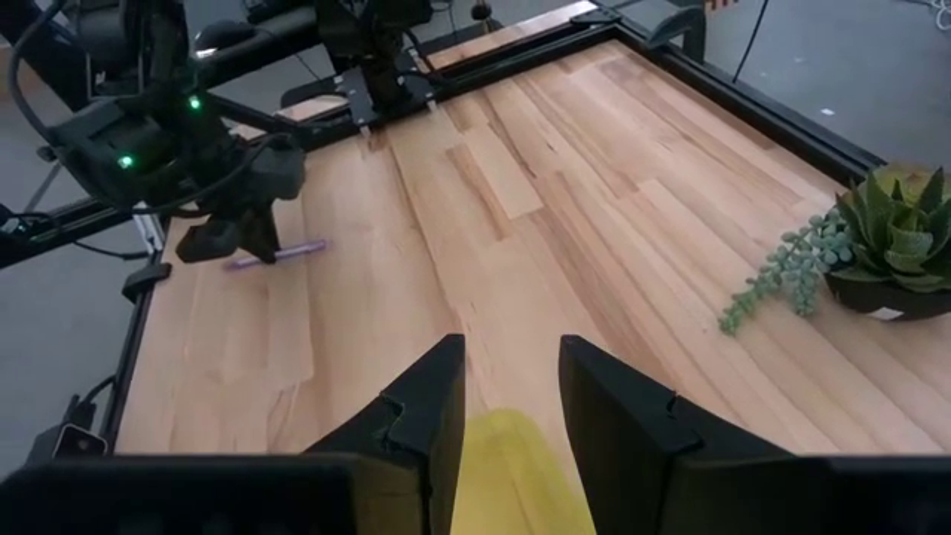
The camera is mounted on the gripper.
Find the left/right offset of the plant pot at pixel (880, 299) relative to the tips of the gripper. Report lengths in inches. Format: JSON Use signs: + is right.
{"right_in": 10.7}
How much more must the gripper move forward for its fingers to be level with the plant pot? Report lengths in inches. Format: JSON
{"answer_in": 8.1}
